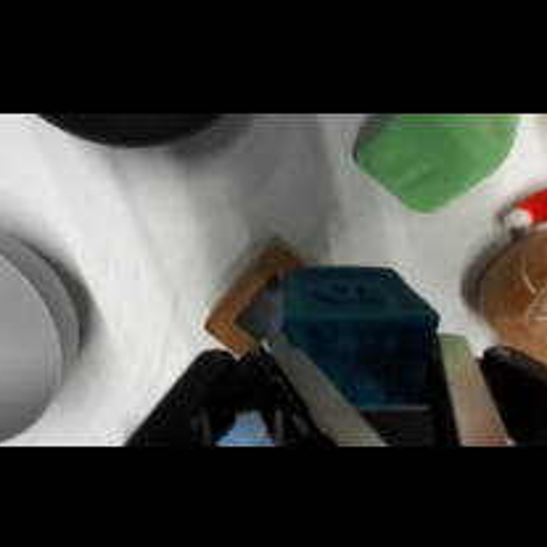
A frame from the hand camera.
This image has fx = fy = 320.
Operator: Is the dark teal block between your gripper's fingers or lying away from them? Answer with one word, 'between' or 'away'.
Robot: Between
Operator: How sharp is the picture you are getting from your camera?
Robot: The picture is rather blurry and soft, with little fine detail.
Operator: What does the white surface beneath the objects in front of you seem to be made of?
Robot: White fabric, like a tablecloth
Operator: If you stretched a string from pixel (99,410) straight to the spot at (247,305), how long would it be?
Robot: 0.192 m.
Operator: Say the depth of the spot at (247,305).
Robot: 0.242 m.
